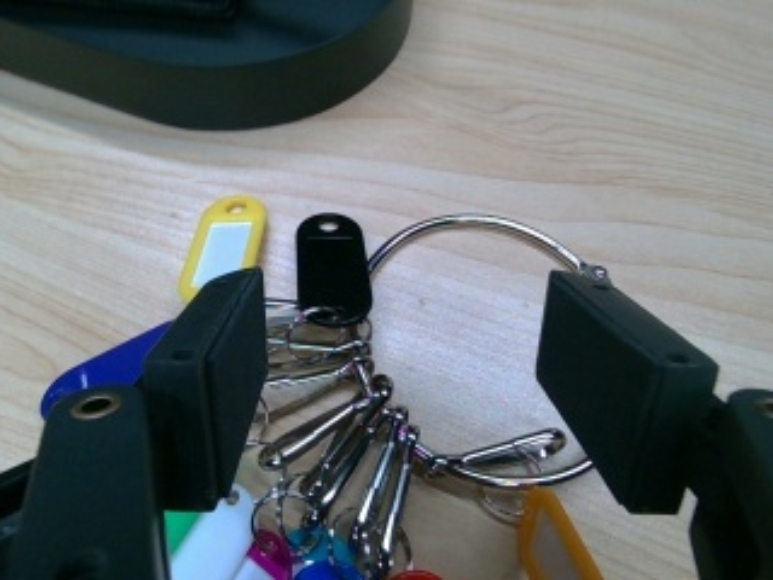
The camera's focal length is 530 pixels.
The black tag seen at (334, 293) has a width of 20 mm.
